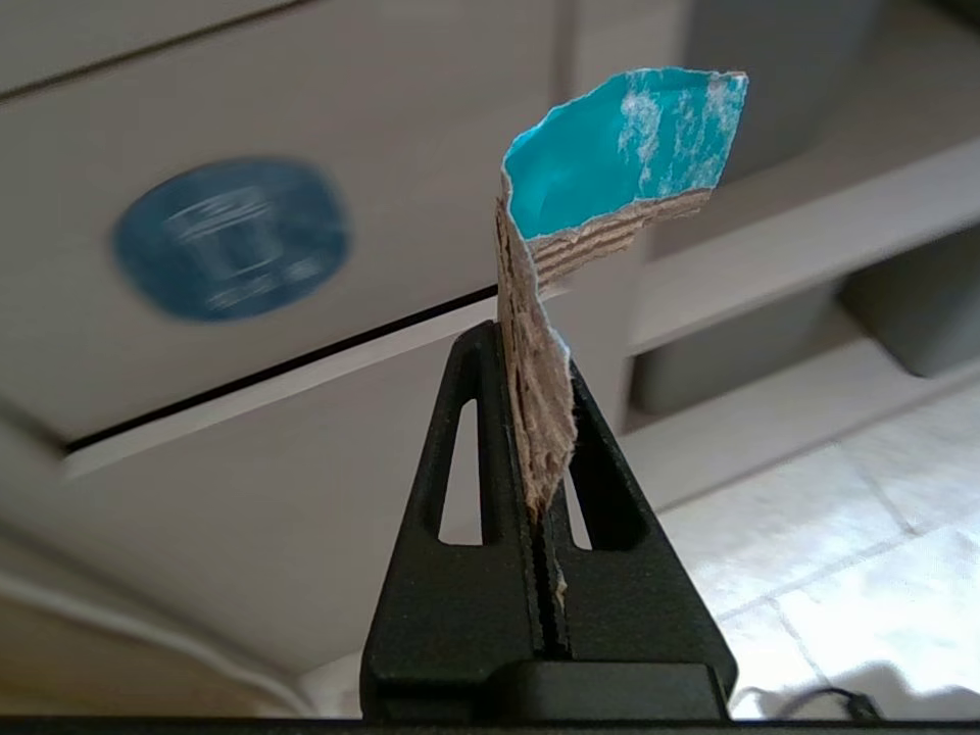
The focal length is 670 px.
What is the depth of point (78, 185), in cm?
25.3
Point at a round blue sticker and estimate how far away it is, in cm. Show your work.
Pixel: (233, 236)
Endpoints: (127, 277), (338, 202)
Apparent size = sqrt((338 - 127)^2 + (277 - 202)^2) = 224 px
True size: about 10.0 cm
Depth = focal length * true size / apparent size = 670 * 10.0 / 224 = 29.9 cm
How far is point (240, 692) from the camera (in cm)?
66.4
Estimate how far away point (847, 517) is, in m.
0.83
